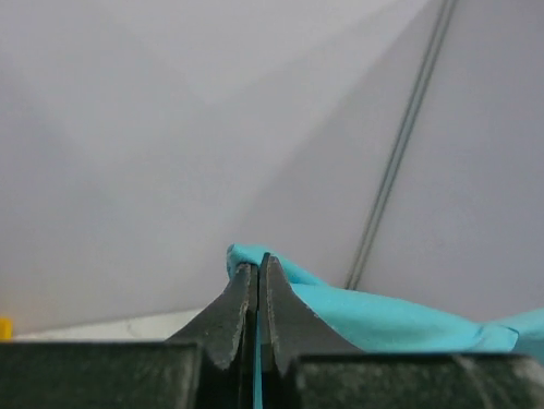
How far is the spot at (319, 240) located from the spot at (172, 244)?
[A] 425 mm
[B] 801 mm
A
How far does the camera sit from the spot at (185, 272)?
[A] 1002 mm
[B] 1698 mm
A
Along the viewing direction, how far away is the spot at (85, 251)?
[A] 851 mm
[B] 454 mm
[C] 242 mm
A
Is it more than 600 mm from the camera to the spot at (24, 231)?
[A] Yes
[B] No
A
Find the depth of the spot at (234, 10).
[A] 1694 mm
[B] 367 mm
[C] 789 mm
C
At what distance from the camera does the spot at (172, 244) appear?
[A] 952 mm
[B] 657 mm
A
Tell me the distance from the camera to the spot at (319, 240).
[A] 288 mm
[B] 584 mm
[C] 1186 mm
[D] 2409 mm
C
